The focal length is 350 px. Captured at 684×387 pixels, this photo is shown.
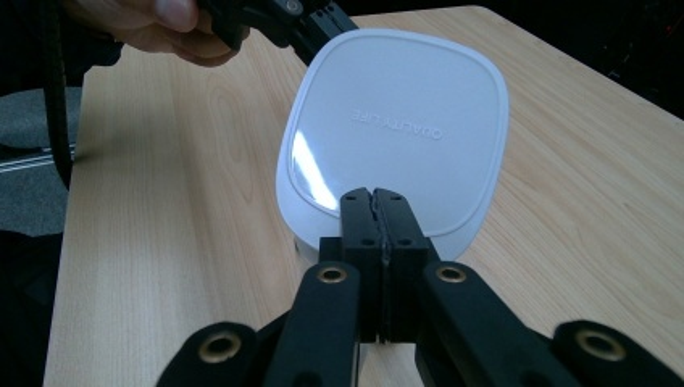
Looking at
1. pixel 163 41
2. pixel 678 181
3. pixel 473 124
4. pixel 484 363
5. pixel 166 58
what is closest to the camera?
pixel 484 363

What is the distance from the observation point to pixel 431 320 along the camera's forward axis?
67mm

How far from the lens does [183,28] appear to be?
184 millimetres

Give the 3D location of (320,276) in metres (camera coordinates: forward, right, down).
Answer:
(0.073, -0.004, 0.017)

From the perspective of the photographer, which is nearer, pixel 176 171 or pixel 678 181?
pixel 176 171

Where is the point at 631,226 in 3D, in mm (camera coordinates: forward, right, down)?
(272, 228, 25)

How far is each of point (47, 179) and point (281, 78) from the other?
1168 mm

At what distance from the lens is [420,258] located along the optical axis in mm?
80

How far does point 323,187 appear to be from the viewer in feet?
0.40

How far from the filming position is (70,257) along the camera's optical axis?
0.736ft

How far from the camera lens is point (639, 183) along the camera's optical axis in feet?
1.01

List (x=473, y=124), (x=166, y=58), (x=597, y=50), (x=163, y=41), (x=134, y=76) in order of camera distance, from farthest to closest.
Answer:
(x=597, y=50)
(x=166, y=58)
(x=134, y=76)
(x=163, y=41)
(x=473, y=124)

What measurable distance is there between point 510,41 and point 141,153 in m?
0.49

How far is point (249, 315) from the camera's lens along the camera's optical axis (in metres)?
0.21

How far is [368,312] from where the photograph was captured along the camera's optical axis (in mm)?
82

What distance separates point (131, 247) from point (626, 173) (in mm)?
412

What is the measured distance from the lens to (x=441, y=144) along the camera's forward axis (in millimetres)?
120

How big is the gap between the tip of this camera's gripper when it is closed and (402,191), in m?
0.02

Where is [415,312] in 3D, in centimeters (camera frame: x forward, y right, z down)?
(8.0, 1.7, 2.7)

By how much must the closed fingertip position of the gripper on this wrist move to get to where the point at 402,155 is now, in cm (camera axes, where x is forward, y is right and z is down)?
(1.0, 1.3, -2.2)

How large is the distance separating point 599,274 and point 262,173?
26.0 centimetres

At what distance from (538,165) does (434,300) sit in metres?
0.30

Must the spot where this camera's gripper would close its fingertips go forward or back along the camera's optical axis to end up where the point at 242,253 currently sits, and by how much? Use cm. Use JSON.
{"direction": "forward", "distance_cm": 12.3}

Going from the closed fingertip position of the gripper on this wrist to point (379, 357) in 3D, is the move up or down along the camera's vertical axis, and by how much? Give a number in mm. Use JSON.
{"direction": "down", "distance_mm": 83}

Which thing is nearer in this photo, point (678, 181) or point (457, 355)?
point (457, 355)

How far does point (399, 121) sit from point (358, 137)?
0.02 m

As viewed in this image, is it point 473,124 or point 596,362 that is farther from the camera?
point 473,124
